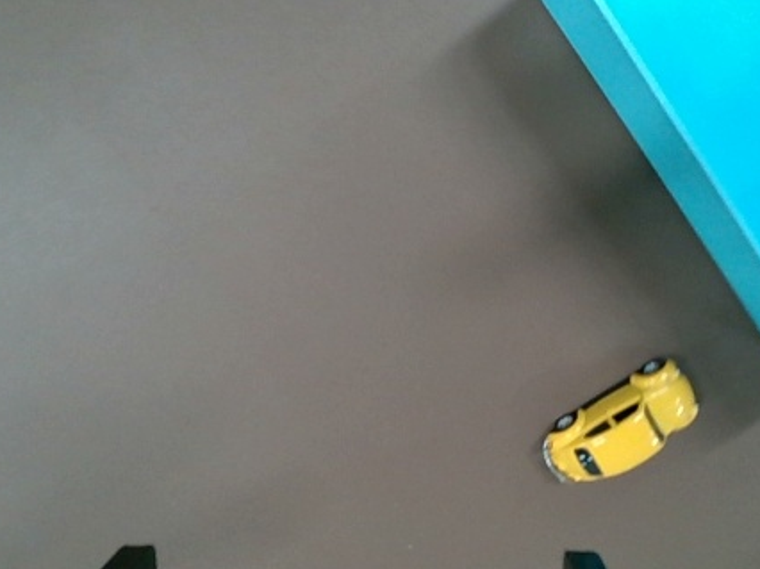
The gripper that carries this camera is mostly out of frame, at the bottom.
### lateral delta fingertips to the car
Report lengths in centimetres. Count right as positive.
+14.9

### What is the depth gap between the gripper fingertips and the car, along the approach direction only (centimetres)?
28.2

